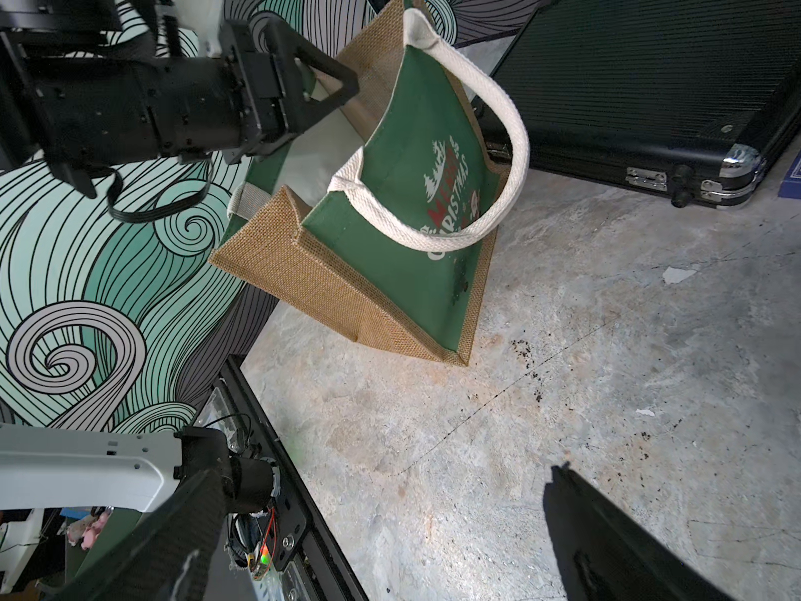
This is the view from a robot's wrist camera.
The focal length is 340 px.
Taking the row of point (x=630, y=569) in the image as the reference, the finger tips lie above it.
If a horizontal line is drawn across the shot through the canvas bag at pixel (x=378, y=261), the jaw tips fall below it.
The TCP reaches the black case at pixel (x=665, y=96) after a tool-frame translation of 24.7cm to the right, 10.2cm up and 27.1cm forward.
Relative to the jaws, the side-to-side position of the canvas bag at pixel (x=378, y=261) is 0.1cm to the right.
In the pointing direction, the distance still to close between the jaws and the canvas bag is 19.6cm.
